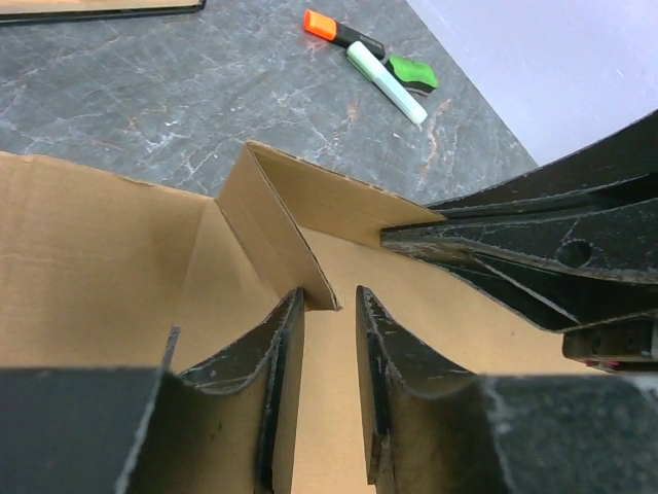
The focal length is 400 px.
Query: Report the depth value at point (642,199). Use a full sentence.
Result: The depth of point (642,199) is 4.0 in.
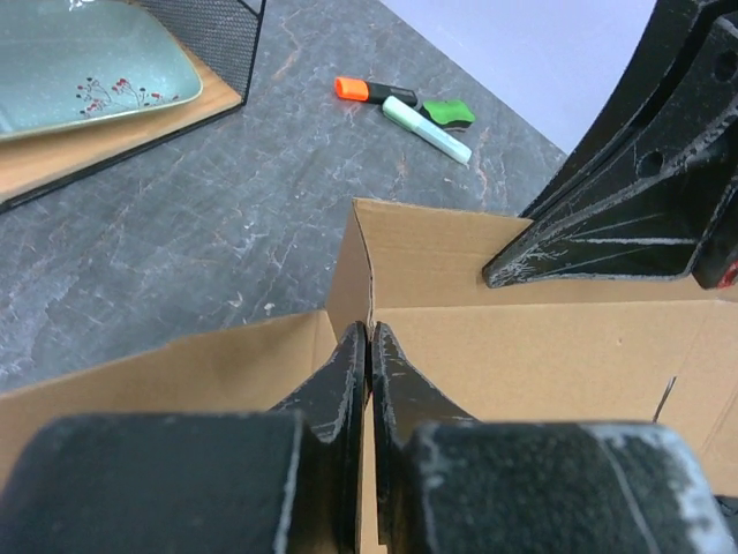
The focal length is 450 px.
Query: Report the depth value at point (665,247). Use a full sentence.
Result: The depth of point (665,247) is 7.0 in.
